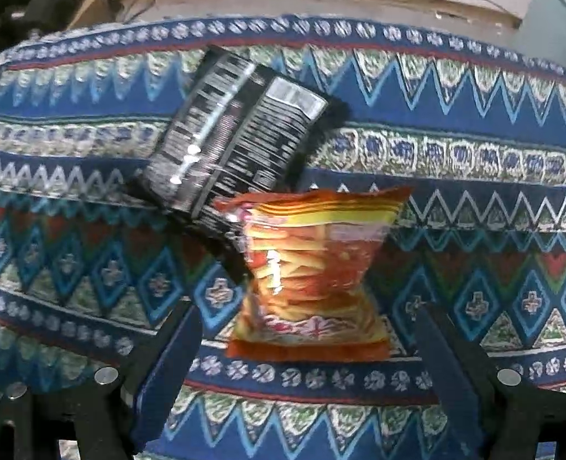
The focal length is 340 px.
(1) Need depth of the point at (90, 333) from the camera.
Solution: about 18.2 cm
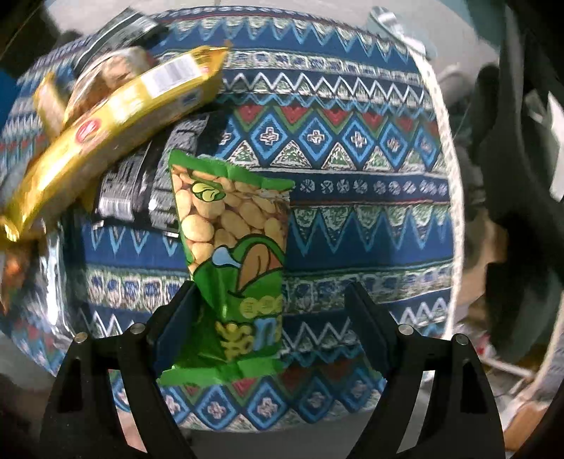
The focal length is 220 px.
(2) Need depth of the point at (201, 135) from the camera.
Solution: about 13.9 cm
